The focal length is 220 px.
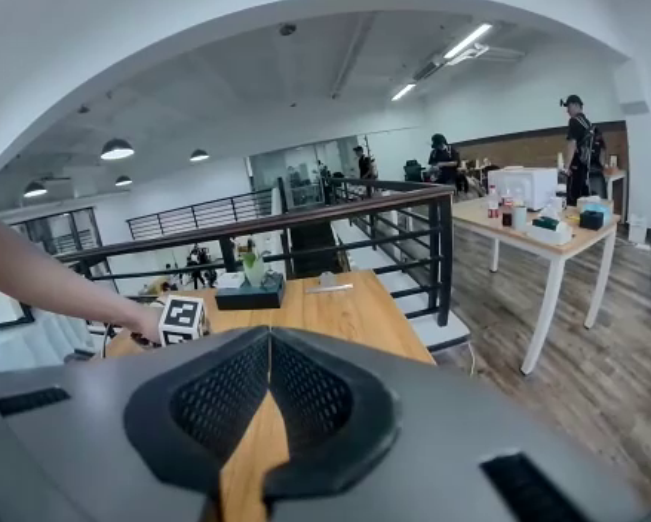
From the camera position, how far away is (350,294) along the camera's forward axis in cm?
83.1

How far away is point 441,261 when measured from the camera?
4.498 feet

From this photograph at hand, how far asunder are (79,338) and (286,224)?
153.9 cm

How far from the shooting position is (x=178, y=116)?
13.330 ft

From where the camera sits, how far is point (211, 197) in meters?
5.985

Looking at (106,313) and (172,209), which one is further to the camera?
(172,209)

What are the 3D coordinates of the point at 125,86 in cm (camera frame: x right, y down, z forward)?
(-334.1, -293.8, 212.3)

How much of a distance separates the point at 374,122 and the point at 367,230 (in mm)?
4057

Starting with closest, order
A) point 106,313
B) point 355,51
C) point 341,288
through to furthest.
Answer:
point 106,313 → point 341,288 → point 355,51

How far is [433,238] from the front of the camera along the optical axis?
1456mm

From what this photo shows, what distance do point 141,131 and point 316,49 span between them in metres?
4.909

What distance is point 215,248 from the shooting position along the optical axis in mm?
6432

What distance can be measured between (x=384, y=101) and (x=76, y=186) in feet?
28.313

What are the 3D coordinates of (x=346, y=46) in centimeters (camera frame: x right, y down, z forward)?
(60.9, -389.2, 309.4)

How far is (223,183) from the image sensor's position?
588.1cm

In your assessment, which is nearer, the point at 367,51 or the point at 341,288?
the point at 341,288

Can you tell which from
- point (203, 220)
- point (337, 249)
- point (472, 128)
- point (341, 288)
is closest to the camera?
point (341, 288)

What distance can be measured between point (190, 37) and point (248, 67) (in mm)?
3391

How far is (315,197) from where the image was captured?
6.681 m

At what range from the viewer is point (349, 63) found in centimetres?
350.4

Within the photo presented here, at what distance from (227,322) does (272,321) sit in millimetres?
158

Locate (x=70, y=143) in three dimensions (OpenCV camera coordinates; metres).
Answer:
(-5.864, -2.555, 2.628)
